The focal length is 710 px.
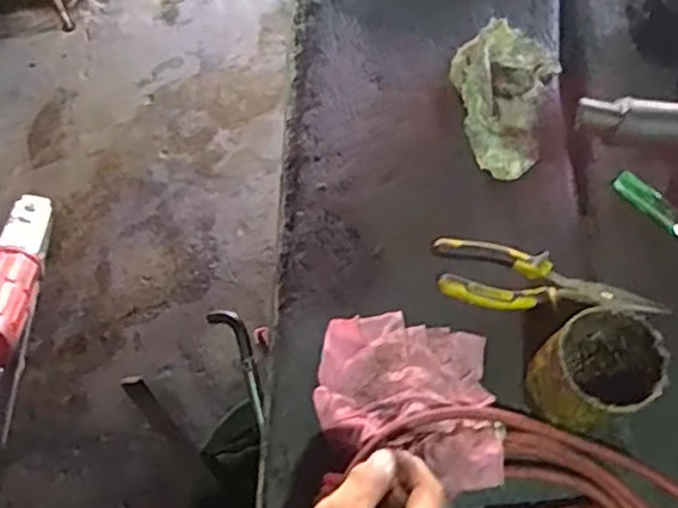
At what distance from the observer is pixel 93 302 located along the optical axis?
1.515 meters

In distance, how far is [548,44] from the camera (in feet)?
2.453

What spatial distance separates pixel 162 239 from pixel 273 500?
1.083 m

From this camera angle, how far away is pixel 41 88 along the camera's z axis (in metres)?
1.729

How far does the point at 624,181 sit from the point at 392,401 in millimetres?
308

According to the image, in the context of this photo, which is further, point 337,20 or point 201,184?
point 201,184

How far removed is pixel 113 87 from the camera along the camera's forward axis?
1729mm

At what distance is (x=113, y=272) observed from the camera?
60.88 inches

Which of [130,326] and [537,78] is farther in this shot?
[130,326]

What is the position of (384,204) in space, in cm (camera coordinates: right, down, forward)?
(4.4, -4.8, 68.1)

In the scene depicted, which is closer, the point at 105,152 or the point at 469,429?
the point at 469,429

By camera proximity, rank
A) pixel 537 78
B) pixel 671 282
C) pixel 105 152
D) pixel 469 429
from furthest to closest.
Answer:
pixel 105 152 > pixel 537 78 > pixel 671 282 > pixel 469 429

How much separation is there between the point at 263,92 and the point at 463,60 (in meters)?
1.079

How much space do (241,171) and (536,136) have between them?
1.058 m

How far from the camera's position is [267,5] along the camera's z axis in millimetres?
1850

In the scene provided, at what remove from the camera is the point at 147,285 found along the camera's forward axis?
60.35 inches

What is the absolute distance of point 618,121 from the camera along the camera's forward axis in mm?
425

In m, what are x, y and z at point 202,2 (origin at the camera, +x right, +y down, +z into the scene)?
(-0.359, -0.659, 1.856)

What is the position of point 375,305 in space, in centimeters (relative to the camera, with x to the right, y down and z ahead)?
(3.3, 4.8, 65.2)

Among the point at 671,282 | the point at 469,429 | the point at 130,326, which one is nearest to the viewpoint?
the point at 469,429

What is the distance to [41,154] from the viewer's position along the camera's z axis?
5.467ft

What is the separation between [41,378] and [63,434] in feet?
0.427

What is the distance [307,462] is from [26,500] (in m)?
1.025
